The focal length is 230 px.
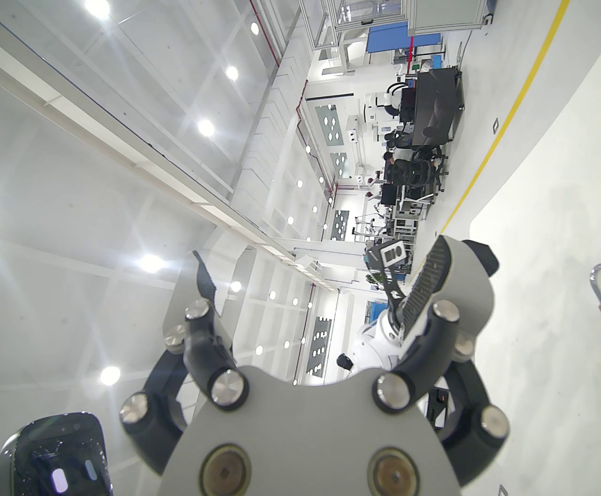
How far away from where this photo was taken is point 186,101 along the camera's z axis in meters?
4.028

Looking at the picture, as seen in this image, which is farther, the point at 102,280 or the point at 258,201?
the point at 258,201

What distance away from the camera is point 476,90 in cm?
272.4

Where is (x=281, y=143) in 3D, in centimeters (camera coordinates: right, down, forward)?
(-55.8, -238.7, 587.9)

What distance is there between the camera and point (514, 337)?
0.418m

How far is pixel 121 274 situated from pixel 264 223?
9.831ft

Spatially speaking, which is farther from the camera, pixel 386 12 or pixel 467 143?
pixel 467 143

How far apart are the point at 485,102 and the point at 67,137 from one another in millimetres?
5077

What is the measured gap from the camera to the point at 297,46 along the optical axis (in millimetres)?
6130

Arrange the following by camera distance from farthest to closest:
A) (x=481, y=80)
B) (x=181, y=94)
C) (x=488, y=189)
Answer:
(x=181, y=94)
(x=481, y=80)
(x=488, y=189)

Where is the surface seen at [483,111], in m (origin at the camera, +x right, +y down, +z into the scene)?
(2.087, -1.417, 2.492)

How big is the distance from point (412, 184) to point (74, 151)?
5.462 metres

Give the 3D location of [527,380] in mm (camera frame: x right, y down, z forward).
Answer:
(398, 263, 358)

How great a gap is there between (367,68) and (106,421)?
31.982ft

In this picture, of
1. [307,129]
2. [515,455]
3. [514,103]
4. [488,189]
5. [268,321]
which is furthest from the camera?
[307,129]

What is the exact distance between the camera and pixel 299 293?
23.474 ft

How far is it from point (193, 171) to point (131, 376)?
370.2 centimetres

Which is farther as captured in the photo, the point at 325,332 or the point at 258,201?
the point at 325,332

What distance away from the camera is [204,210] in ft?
12.822

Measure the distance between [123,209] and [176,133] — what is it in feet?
5.473

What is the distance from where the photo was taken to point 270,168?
5541 millimetres

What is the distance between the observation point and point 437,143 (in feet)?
12.827

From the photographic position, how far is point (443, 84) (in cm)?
338.4
